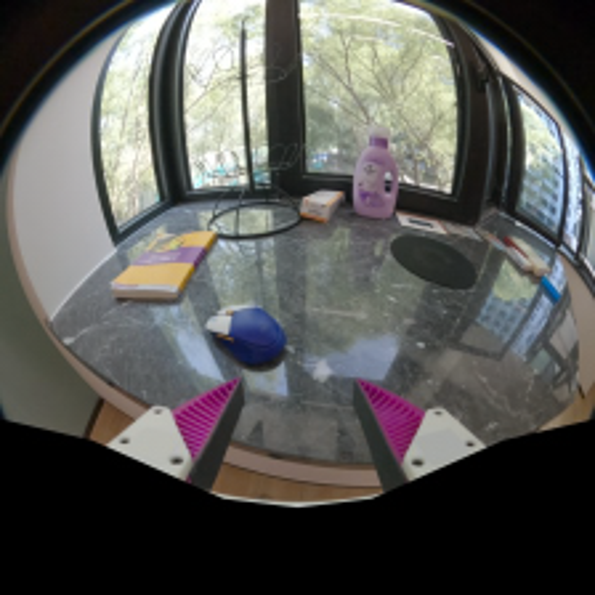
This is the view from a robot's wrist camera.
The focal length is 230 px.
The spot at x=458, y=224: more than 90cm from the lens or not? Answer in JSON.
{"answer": false}
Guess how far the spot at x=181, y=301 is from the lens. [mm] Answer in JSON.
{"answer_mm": 353}
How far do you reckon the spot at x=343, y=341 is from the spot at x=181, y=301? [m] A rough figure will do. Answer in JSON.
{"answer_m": 0.26}
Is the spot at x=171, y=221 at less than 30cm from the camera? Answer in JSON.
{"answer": false}
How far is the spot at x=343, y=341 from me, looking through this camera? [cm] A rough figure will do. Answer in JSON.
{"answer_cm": 29}
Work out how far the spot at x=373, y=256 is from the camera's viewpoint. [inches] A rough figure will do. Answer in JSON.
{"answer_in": 18}
